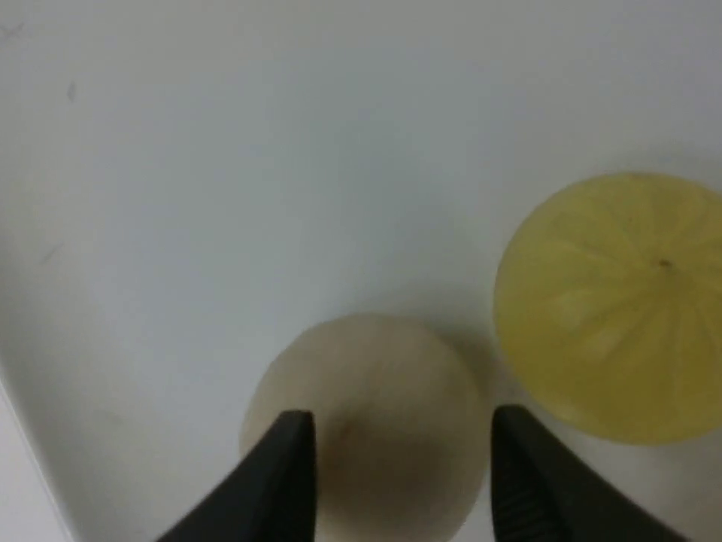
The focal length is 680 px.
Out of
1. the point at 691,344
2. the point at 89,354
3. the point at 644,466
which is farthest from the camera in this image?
the point at 89,354

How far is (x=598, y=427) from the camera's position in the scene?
0.134 m

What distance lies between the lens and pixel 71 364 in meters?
0.175

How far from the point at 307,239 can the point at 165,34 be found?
66 millimetres

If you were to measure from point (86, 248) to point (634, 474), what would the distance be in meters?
0.144

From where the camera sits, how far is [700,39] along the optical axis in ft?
0.530

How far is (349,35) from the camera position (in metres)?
0.174

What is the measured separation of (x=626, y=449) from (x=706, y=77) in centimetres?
8.9

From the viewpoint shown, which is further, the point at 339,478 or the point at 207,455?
the point at 207,455

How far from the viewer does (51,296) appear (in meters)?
0.177

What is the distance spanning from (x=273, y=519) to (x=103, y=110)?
133mm

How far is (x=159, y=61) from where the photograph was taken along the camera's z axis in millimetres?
180

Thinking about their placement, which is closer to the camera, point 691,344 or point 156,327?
point 691,344

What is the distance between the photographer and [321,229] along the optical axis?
6.69 inches

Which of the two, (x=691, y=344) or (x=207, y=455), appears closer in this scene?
(x=691, y=344)

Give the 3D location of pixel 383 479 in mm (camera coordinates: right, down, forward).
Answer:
(4, 38, 124)

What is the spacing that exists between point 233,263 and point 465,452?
75 millimetres

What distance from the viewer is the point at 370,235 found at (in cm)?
16.8

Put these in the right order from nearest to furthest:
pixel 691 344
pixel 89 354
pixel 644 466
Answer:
pixel 691 344, pixel 644 466, pixel 89 354

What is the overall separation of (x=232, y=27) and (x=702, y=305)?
130 millimetres

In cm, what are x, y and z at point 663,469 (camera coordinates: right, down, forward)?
(6.8, 4.5, 15.2)

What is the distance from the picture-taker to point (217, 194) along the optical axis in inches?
6.87

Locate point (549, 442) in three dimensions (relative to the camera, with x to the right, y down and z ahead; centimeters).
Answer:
(2.8, 2.5, 9.9)
